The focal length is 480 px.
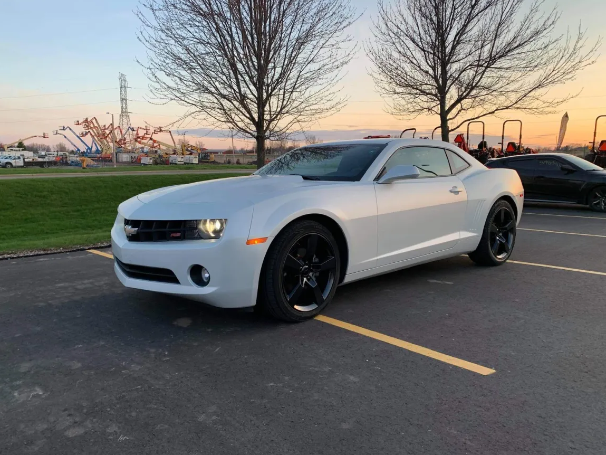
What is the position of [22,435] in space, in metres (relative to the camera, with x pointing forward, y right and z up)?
(2.24, -1.32, -0.98)

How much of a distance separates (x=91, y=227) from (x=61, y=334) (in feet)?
33.4

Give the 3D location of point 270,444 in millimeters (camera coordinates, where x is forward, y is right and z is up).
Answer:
(2168, -149, -987)

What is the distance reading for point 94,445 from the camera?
2163mm

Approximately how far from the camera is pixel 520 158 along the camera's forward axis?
12.7m

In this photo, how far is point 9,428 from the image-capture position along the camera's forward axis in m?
2.29

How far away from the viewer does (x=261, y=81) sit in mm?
10673

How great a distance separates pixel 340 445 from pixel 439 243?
3.05 m

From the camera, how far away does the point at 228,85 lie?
1082 centimetres

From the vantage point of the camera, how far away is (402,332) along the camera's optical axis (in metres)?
3.54

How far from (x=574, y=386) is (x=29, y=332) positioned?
12.1ft

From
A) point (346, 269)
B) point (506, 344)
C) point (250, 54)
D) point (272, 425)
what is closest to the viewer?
point (272, 425)

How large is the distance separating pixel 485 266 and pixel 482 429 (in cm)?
362

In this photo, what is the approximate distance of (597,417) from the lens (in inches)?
93.6

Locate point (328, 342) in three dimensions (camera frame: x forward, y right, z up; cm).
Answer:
(337, 18, -81)

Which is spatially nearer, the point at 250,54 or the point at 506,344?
the point at 506,344

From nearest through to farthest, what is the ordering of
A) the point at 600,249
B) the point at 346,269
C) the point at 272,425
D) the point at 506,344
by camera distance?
1. the point at 272,425
2. the point at 506,344
3. the point at 346,269
4. the point at 600,249

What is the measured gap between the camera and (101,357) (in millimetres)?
3112

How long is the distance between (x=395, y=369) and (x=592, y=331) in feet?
5.52

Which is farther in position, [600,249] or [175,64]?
[175,64]

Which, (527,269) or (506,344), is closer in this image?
(506,344)

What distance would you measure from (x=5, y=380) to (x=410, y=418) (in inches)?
91.5

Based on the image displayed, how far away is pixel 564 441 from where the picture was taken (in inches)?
85.6
